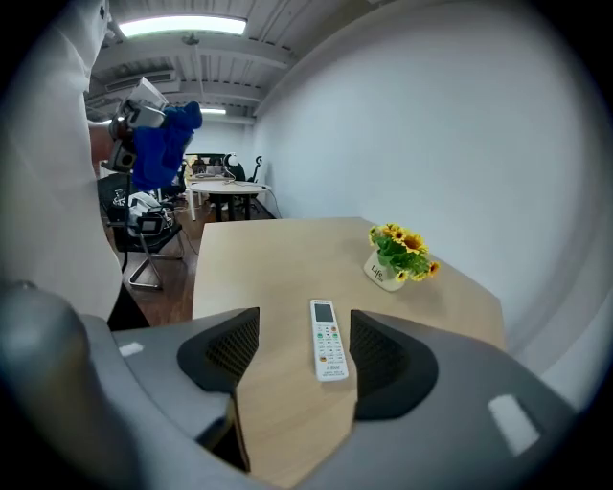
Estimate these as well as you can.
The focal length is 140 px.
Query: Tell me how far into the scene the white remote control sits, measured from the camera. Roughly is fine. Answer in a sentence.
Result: It's about 20 centimetres away.
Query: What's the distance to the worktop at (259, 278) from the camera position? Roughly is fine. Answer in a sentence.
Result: The camera is 33 centimetres from the worktop at (259, 278).
